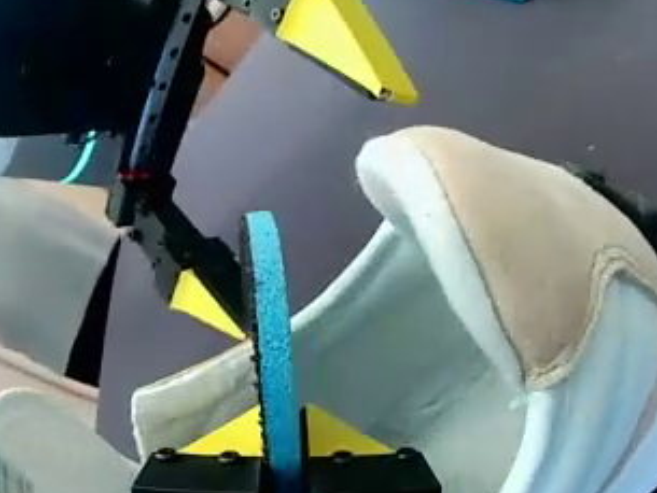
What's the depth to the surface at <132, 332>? 54.8 centimeters
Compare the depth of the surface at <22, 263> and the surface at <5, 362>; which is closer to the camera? the surface at <22, 263>
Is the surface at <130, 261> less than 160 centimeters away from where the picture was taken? yes
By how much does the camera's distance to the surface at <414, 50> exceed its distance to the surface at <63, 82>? 17.8 centimeters
